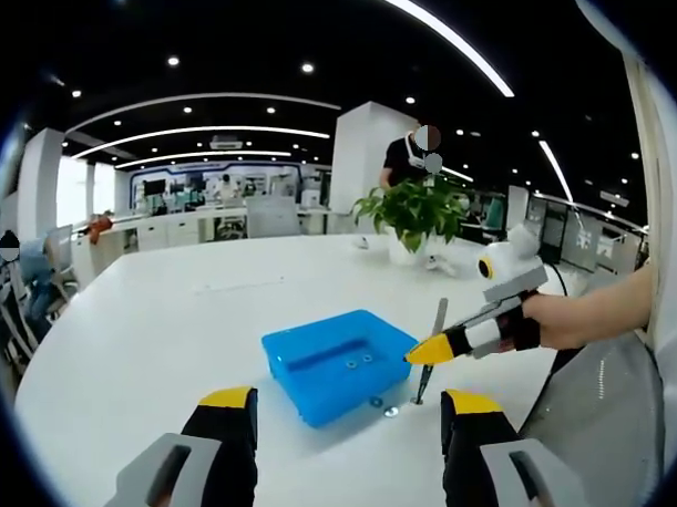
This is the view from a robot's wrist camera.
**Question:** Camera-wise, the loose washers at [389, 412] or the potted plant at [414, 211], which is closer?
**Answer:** The loose washers.

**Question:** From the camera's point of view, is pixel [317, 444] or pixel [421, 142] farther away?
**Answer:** Pixel [421, 142].

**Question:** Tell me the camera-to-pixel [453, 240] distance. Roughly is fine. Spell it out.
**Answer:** One hundred fifty-one centimetres.

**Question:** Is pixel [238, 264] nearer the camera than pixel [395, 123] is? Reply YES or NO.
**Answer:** YES.

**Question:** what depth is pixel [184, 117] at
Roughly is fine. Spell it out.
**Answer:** Three hundred nineteen centimetres.

